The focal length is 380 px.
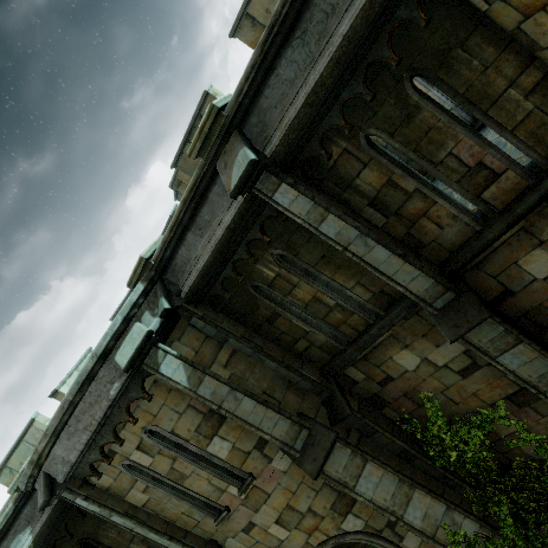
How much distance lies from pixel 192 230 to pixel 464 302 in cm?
505

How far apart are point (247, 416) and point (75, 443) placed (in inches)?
140

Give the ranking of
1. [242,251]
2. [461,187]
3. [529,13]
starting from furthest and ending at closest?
[242,251] > [461,187] > [529,13]

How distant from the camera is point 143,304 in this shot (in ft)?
25.6

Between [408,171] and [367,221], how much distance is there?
104 cm

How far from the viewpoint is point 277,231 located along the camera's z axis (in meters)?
7.05

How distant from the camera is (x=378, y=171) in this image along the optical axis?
607cm

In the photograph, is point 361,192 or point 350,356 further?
point 350,356

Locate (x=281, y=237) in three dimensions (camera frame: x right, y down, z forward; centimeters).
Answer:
(13, -70, 711)

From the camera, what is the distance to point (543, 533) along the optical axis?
8161 millimetres

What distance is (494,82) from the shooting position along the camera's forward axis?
510 cm

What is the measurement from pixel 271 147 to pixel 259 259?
7.72 ft

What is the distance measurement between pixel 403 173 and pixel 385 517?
299 inches

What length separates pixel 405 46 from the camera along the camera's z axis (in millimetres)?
5058

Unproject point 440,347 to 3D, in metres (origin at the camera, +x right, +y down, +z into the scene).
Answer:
(3.33, 1.45, 7.65)

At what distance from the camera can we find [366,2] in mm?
4610

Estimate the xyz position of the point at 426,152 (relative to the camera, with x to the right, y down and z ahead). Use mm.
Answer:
(2328, -1870, 5763)

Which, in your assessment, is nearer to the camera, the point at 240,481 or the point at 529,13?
the point at 529,13

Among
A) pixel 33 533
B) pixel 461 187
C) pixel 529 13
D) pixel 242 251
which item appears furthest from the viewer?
pixel 33 533

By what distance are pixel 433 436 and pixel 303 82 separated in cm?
813

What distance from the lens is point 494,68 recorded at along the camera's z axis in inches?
197

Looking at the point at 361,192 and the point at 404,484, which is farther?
the point at 404,484

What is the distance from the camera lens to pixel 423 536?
26.5ft
